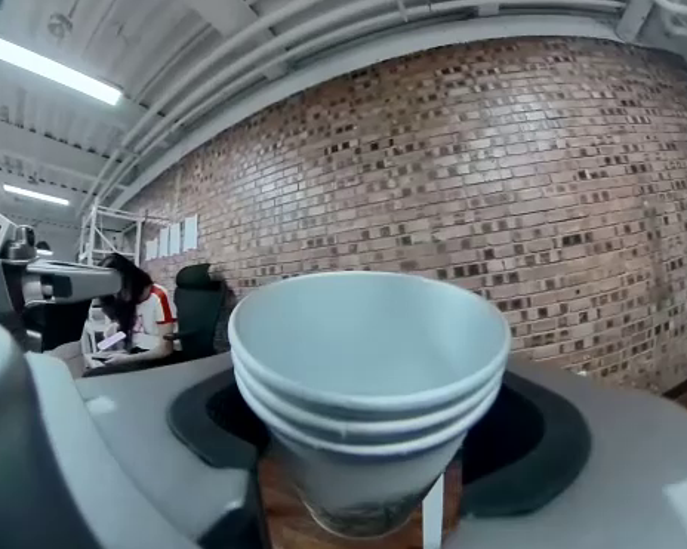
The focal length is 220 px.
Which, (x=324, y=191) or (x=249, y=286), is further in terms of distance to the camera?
(x=249, y=286)

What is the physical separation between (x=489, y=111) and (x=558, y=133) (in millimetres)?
338

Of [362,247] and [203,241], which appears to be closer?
[362,247]

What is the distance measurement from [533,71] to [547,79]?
78 millimetres

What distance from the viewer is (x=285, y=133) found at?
118.0 centimetres

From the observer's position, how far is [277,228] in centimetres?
119.4

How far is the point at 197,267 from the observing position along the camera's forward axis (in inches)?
51.78

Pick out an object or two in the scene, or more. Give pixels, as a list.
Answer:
- nested cups (369, 372)

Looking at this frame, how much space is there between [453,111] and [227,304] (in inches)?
64.86

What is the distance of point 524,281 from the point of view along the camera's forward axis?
2.304ft

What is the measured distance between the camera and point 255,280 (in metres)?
1.265

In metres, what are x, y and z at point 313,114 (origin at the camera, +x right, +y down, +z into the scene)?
(-0.203, -0.907, 1.097)

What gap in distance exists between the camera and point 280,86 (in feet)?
3.955

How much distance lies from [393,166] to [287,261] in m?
0.706

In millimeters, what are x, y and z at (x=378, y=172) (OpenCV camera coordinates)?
(152, -468, 946)

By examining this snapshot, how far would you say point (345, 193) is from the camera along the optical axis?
1.019m

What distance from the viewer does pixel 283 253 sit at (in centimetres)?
117.9
